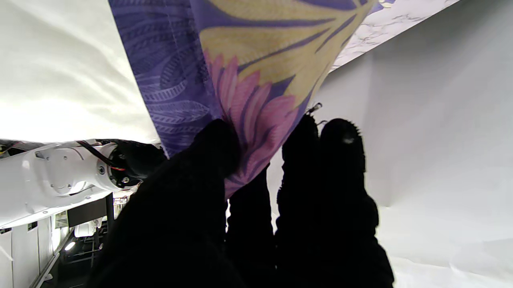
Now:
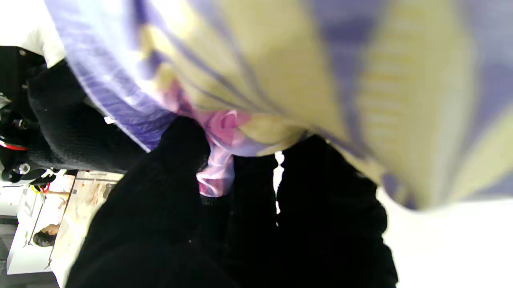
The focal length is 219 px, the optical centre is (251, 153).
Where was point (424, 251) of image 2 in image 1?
[456, 148]
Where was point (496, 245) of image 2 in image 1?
out of view
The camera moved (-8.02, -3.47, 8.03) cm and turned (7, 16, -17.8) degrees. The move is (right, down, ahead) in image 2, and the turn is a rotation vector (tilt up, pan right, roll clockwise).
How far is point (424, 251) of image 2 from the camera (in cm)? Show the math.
Same point in image 1: (456, 148)
Lens distortion: small
Corrected for the turn = (456, 148) rotated by (-7, -16, 17.8) degrees = (356, 217)
Parallax in x = 356 - 424 = -68 px
Pixels from centre = 356 - 251 = 105 px
Depth = (focal length * move right - pixels from centre * move ahead) / parallax = (219 * (-8.02) - 105 * 8.03) / (-68) = (-1756.38 - 843.15) / (-68) = -2599.53 / (-68) = 38.2 cm
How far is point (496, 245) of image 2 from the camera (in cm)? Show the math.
Same point in image 1: out of view, so can't triangulate
Depth by eye ~ 33.7 cm
